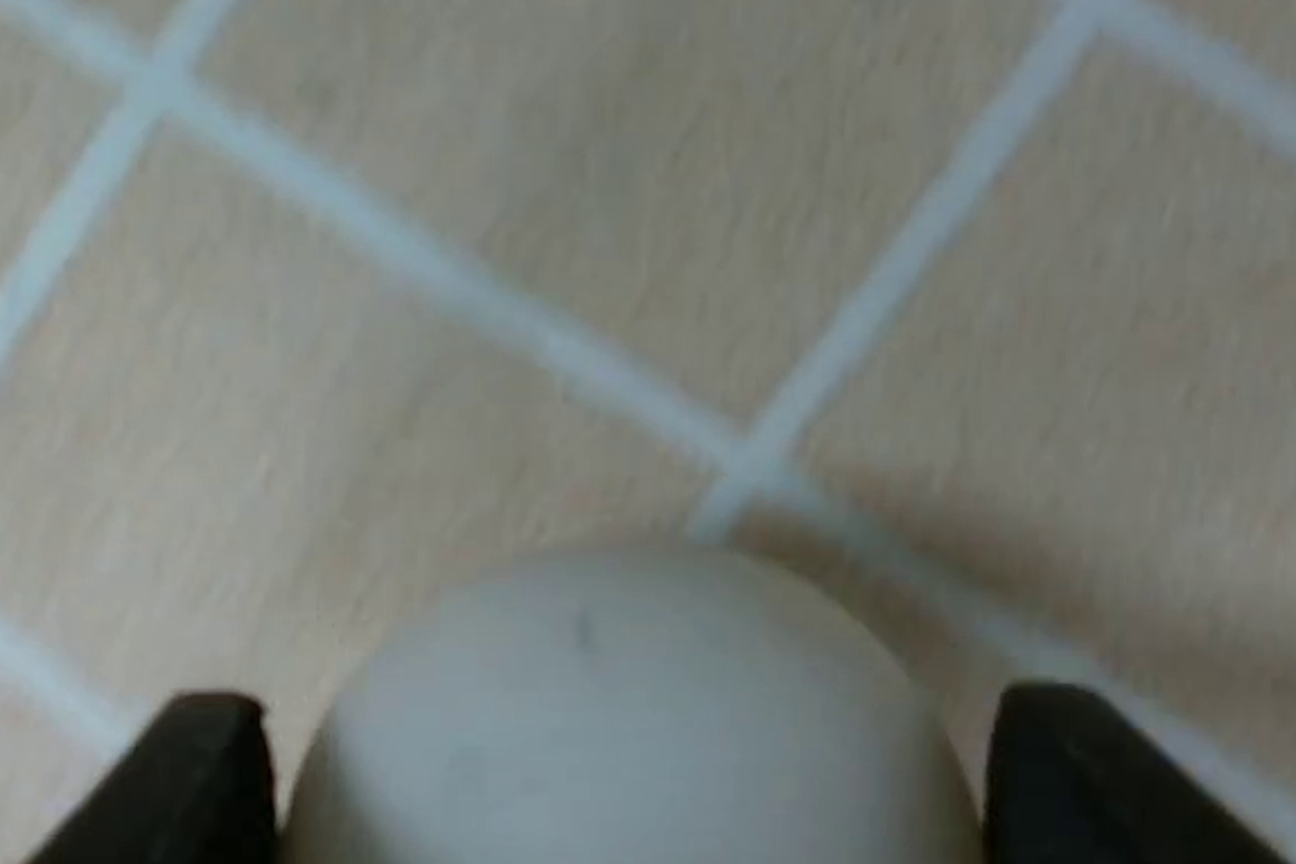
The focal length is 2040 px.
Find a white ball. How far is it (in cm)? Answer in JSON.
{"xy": [628, 838], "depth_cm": 9.7}
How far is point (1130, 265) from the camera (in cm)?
13.4
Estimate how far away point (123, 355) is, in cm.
13.5
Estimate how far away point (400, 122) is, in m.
0.132
